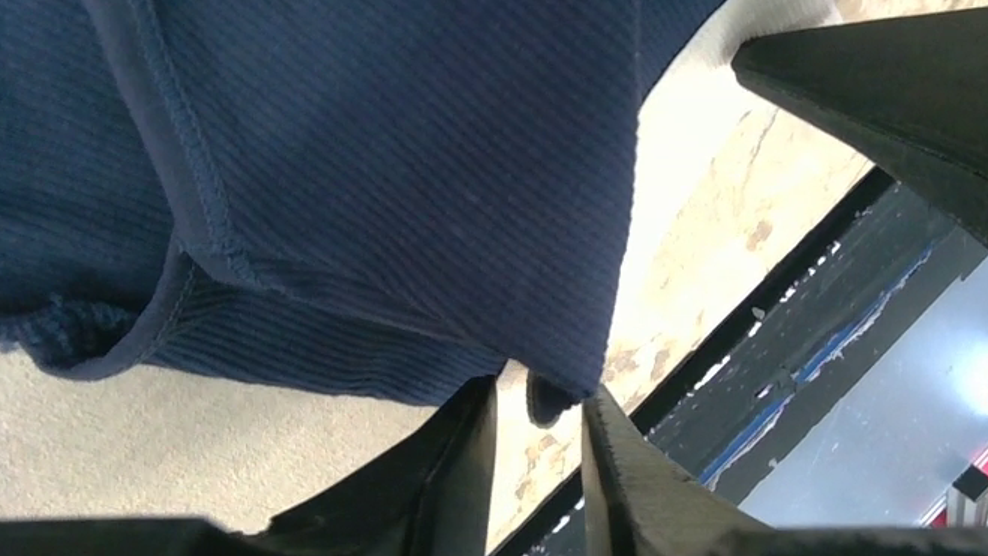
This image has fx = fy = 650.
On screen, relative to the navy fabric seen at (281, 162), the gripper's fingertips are lower.
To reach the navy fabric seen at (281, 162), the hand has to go left.
